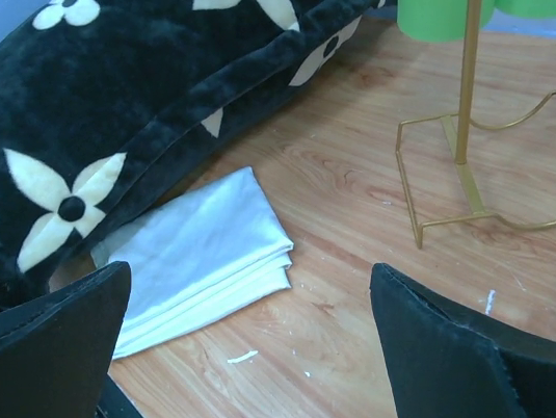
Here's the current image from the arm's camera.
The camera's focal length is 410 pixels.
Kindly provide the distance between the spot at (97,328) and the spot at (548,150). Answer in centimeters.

~51.5 cm.

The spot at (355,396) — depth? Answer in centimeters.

~36.6 cm.

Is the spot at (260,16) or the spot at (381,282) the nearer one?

The spot at (381,282).

